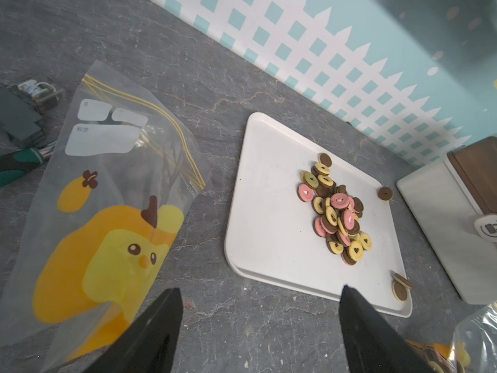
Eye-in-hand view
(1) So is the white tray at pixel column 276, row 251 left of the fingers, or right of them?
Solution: Right
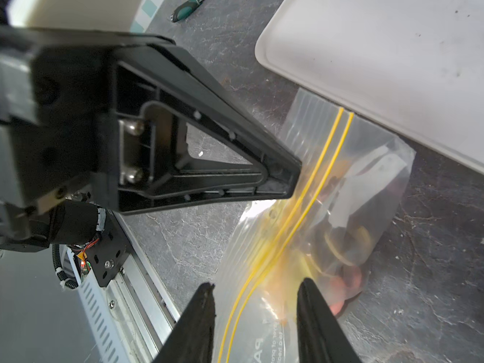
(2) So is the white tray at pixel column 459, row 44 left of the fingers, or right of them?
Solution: Right
